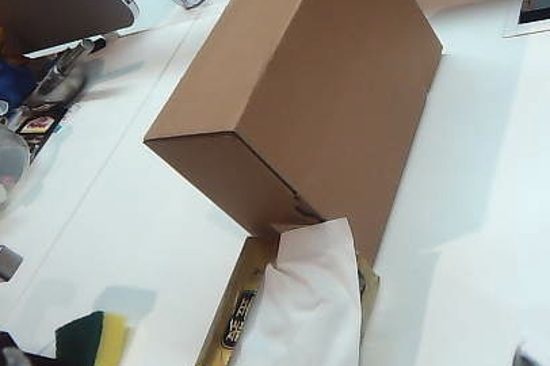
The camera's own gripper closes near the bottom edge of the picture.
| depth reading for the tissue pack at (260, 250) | 46 centimetres |
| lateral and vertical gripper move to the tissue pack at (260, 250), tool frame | left by 5 centimetres, then down by 24 centimetres |
